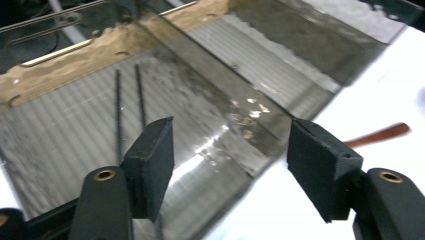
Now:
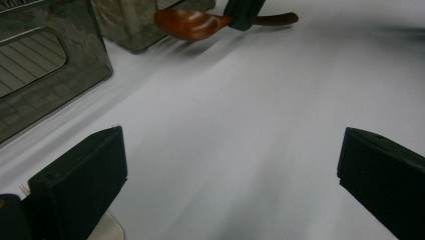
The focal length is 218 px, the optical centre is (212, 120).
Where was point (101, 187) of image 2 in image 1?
on the gripper
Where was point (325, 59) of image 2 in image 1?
out of view
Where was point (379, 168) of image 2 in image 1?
on the gripper
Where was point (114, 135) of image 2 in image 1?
on the gripper
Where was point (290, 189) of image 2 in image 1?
out of view
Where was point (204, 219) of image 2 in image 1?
out of view
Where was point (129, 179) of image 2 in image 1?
out of view
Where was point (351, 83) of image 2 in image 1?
out of view
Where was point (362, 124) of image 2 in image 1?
out of view
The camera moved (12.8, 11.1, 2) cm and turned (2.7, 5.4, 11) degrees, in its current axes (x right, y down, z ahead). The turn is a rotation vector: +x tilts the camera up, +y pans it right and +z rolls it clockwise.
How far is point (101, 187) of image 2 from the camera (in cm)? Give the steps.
In image 1: it moves with the camera, so can't triangulate
Estimated depth ≈ 6.8 cm
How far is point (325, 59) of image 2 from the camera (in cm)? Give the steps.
In image 1: out of view, so can't triangulate
Estimated depth ≈ 24.6 cm
